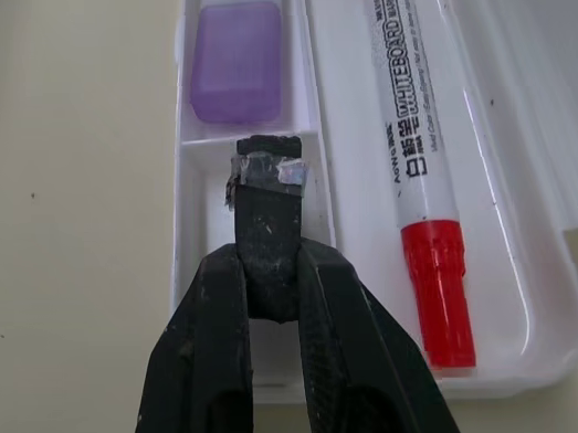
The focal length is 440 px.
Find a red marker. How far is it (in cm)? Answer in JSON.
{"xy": [432, 238], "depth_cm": 10.4}
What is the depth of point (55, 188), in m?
0.14
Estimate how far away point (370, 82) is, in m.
0.13
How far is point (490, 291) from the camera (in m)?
0.11
